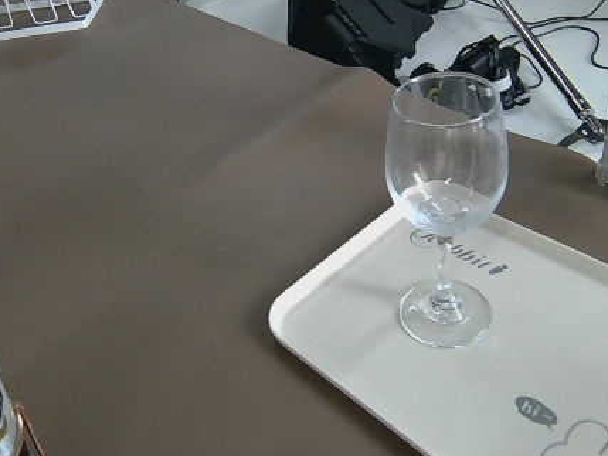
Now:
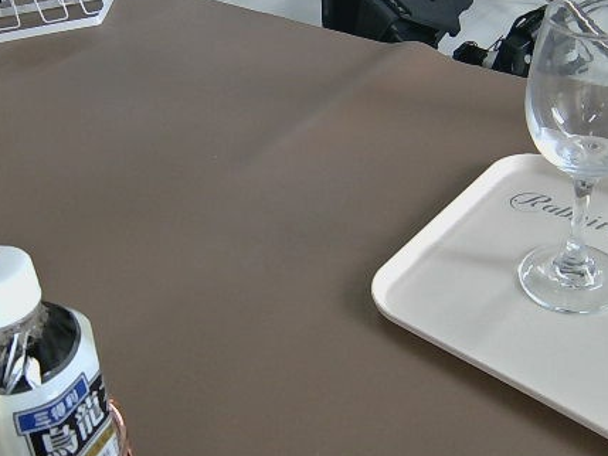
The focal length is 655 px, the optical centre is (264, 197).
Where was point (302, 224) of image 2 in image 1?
[228, 244]
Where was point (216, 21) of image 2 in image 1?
[192, 32]
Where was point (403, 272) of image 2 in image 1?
[300, 299]
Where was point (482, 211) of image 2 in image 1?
[384, 243]
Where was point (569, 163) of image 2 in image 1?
[425, 222]
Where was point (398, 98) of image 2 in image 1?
[338, 125]
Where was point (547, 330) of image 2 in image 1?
[411, 358]
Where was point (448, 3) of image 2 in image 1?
[406, 26]
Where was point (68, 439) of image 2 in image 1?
out of view
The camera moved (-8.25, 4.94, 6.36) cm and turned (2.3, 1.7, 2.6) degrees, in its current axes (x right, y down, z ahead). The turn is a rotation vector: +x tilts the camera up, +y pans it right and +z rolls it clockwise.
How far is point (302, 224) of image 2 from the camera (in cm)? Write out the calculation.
Match in image 1: (228, 244)
Lens distortion: small
With the camera's turn undone = (228, 244) rotated by (-2.3, -1.7, -2.6) degrees = (211, 273)
Parallax in x = 211 - 302 = -91 px
Pixels from centre = 211 - 264 = -53 px
Depth = (focal length * move right - pixels from centre * move ahead) / parallax = (655 * (-8.25) - (-53) * 6.36) / (-91) = (-5403.75 - (-337.08)) / (-91) = -5066.67 / (-91) = 55.7 cm
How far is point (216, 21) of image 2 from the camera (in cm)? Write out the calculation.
Match in image 1: (192, 32)
Lens distortion: small
With the camera's turn undone = (192, 32) rotated by (-2.3, -1.7, -2.6) degrees = (166, 63)
Parallax in x = 166 - 216 = -50 px
Pixels from centre = 166 - 264 = -98 px
Depth = (focal length * move right - pixels from centre * move ahead) / parallax = (655 * (-8.25) - (-98) * 6.36) / (-50) = (-5403.75 - (-623.28)) / (-50) = -4780.47 / (-50) = 95.6 cm
